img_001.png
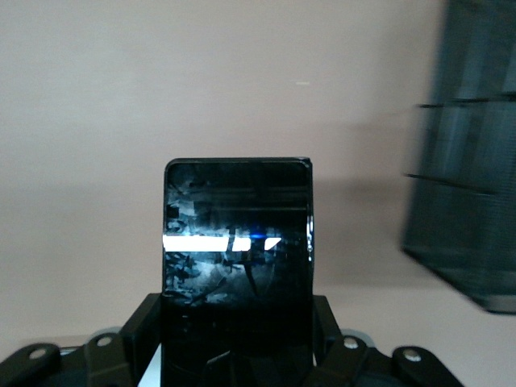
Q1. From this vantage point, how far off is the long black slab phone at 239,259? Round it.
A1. 6in.

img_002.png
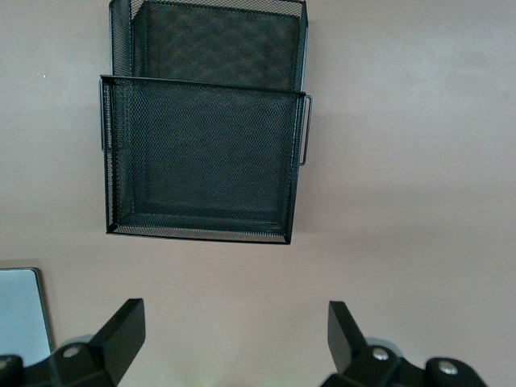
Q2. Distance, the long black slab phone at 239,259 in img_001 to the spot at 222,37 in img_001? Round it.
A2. 12in.

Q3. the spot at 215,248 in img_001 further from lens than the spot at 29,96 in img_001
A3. No.

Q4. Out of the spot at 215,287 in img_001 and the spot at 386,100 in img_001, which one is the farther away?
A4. The spot at 386,100 in img_001.

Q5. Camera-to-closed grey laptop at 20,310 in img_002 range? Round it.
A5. 23in.

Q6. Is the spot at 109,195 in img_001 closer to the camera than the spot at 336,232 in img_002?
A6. Yes.

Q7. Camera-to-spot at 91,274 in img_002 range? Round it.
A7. 23in.

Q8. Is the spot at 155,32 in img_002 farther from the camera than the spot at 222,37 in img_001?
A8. Yes.

